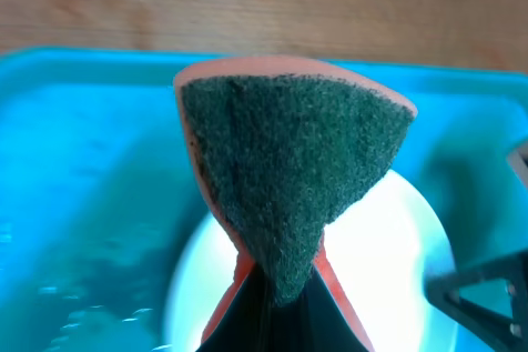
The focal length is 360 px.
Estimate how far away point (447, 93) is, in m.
0.275
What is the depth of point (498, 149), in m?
0.292
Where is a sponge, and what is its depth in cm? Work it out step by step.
Pixel: (300, 134)
Edge pixels: (180, 91), (344, 208)
Apparent span = sqrt((344 - 180)^2 + (208 - 91)^2) = 201 px
True span: about 4.5 cm
Depth = focal length * true span / apparent span = 360 * 4.5 / 201 = 8.1 cm
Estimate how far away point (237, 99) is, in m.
0.076
